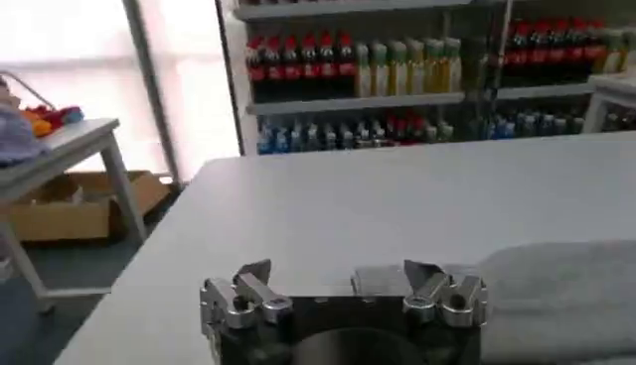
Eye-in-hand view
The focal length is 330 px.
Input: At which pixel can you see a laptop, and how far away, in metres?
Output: not in view
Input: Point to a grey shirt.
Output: (556, 293)
